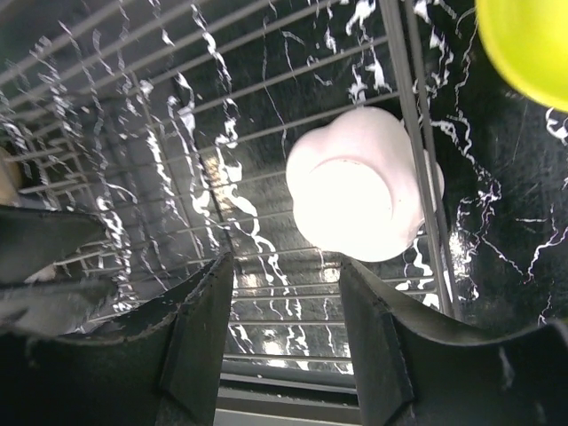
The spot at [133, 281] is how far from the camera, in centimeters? 39.8 centimeters
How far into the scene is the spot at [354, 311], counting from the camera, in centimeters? 11.3 centimeters
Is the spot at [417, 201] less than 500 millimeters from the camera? Yep
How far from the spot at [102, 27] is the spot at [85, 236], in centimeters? 19.9 centimeters
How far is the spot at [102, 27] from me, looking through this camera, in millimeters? 294 millimeters
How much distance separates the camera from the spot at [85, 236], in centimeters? 20.7 centimeters
